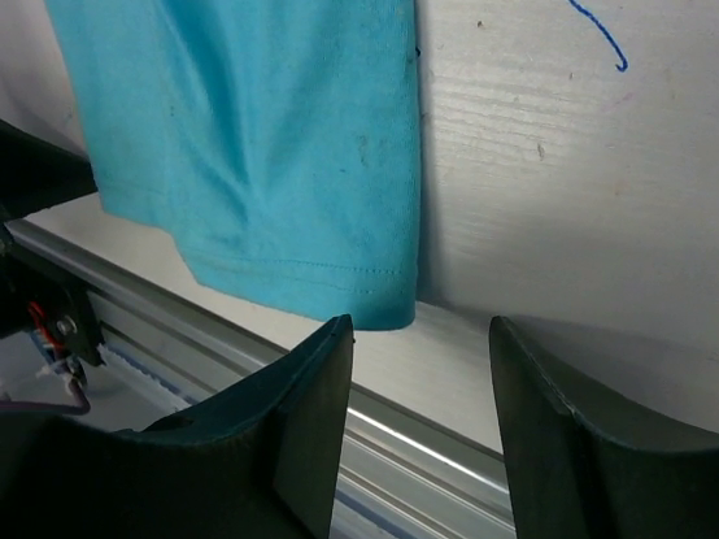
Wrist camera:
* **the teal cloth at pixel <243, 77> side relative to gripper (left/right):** left
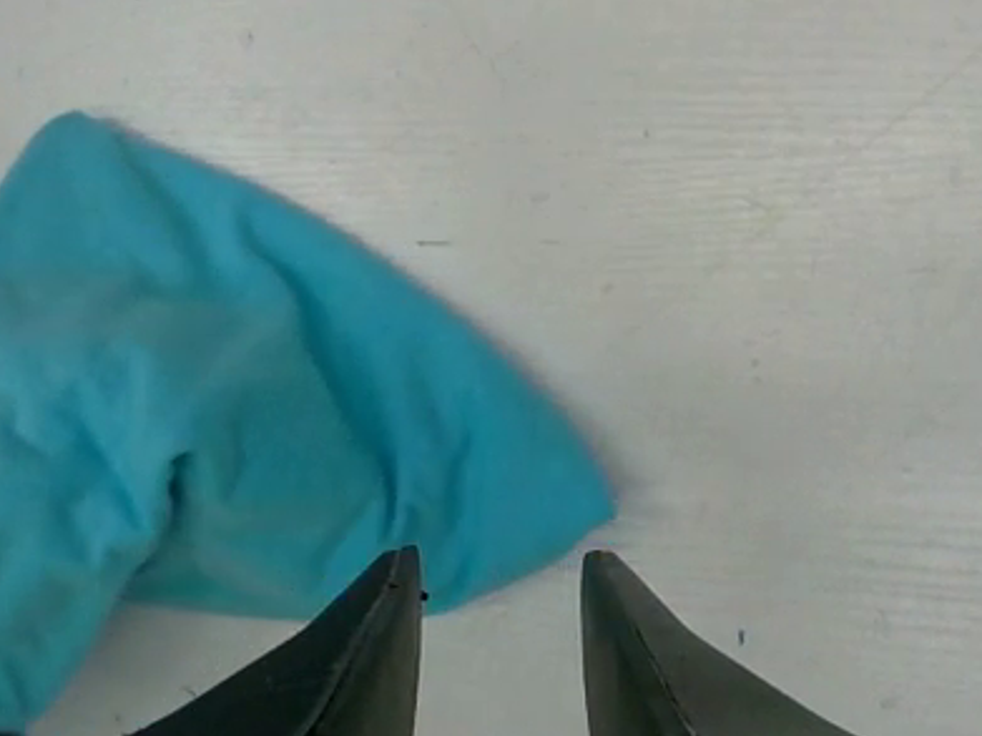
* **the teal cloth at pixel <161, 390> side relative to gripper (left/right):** left
